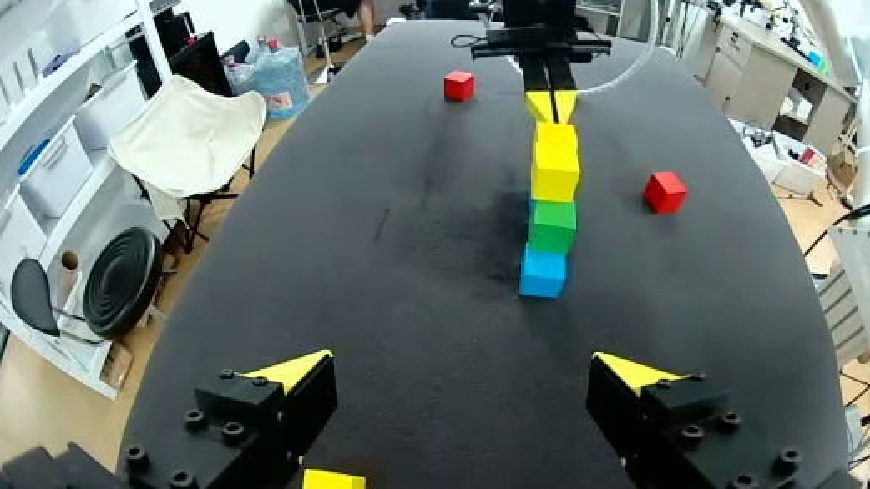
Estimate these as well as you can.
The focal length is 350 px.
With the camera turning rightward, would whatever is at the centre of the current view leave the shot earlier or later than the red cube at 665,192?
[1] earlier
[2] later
[1] earlier

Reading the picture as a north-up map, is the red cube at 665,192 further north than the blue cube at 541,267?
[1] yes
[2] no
[1] yes

